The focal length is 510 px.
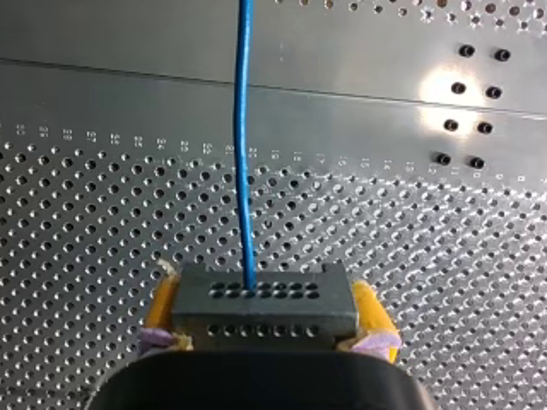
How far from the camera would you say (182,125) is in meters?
0.442

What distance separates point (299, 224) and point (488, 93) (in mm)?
194

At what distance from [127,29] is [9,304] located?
0.915ft

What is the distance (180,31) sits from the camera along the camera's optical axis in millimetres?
421

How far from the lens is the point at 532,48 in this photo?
0.435 metres

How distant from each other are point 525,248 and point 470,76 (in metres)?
0.171

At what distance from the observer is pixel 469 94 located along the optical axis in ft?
1.456

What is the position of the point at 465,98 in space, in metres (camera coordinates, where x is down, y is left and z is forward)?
(-0.090, -0.162, 0.444)

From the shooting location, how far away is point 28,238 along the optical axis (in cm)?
46.5

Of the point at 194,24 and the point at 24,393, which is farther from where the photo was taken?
the point at 24,393

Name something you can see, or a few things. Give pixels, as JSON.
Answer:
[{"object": "grey connector", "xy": [265, 315]}]

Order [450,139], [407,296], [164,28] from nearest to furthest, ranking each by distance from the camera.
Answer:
[164,28] < [450,139] < [407,296]

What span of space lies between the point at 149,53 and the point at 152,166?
94mm

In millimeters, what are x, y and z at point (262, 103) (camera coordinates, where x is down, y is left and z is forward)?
(-86, 10, 439)

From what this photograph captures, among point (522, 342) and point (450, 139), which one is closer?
point (450, 139)

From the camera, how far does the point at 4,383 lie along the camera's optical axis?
1.661 feet

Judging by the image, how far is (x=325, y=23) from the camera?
42.3 centimetres

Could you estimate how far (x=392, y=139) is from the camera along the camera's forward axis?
45.2 centimetres
